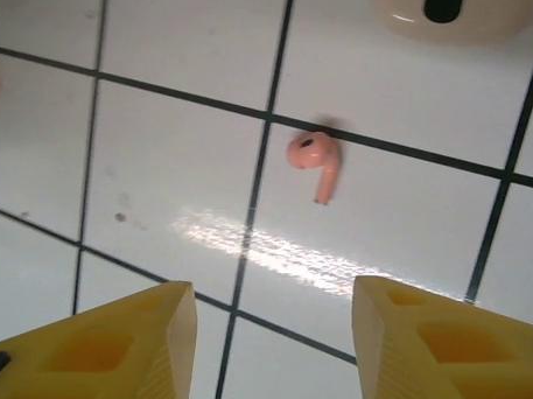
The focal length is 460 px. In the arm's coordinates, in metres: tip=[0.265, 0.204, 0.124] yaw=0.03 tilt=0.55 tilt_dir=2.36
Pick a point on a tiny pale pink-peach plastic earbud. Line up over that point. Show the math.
Tiny pale pink-peach plastic earbud: at (310, 151)
Going straight down, the gripper lands at: (372, 194)
Error right in the picture ≈ -0.022 m
Error up in the picture ≈ 0.019 m
Picture right, in the arm's axes = (cos(yaw), sin(yaw)) = (cos(0.03), sin(0.03)) = (1.000, 0.030)
Picture up, in the arm's axes = (-sin(yaw), cos(yaw)) = (-0.030, 1.000)
Move = error right * picture right + error up * picture up = -0.022 * (1.000, 0.030) + 0.019 * (-0.030, 1.000) = (-0.023, 0.018) m
Target = tip + move = (0.265, 0.204) + (-0.023, 0.018) = (0.242, 0.222) m
Distance to move = sqrt((-0.023)^2 + 0.018^2) = 0.029 m
Lined up to begin with (within 0.02 m)? 0.029 >= 0.02, so no
